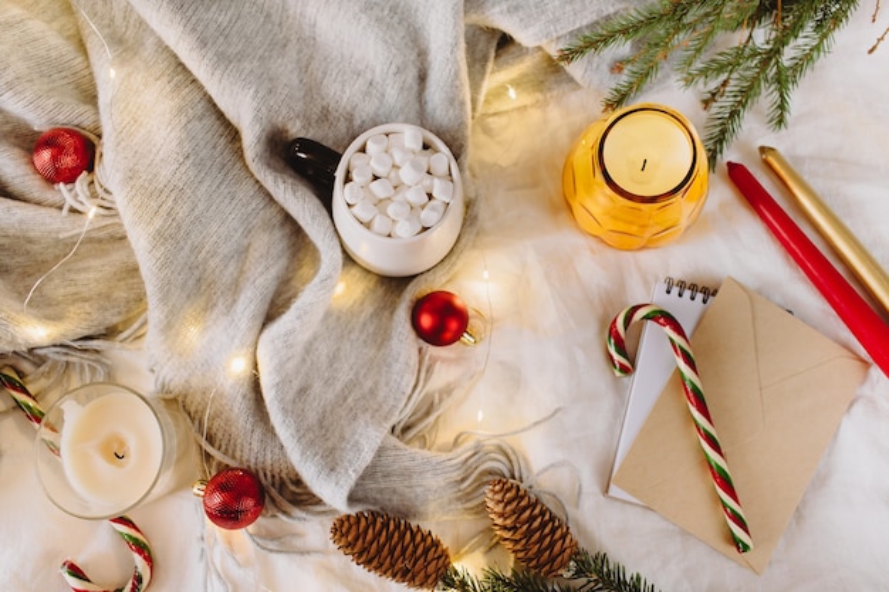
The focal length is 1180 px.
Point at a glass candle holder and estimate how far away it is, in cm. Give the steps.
Position in the image: (111, 450)
Edge pixels: (36, 457), (193, 445)
Span in the image = sqrt((193 - 36)^2 + (457 - 445)^2) = 157 px
True span ≈ 9.9 cm
Distance from the camera = focal length * true span / span in the image = 1180 * 9.9 / 157 = 74.4 cm
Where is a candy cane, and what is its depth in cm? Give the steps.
Position in the image: (690, 401)
Edge pixels: (634, 307), (750, 548)
Span in the image = sqrt((750 - 634)^2 + (548 - 307)^2) = 267 px
True span ≈ 17.2 cm
Distance from the camera = focal length * true span / span in the image = 1180 * 17.2 / 267 = 76.0 cm
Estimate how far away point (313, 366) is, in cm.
78.1
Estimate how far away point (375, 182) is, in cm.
74.7
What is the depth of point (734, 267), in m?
0.798
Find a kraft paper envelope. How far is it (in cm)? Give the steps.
Position in the image: (750, 420)
Edge pixels: (690, 531), (795, 318)
Span in the image = sqrt((795 - 690)^2 + (531 - 318)^2) = 237 px
True span ≈ 15.6 cm
Distance from the camera = focal length * true span / span in the image = 1180 * 15.6 / 237 = 77.7 cm
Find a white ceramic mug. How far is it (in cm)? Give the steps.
Position in the image: (360, 234)
Edge pixels: (294, 141), (443, 257)
Span in the image = sqrt((443 - 294)^2 + (257 - 141)^2) = 189 px
True span ≈ 12.2 cm
Distance from the camera = focal length * true span / span in the image = 1180 * 12.2 / 189 = 76.2 cm
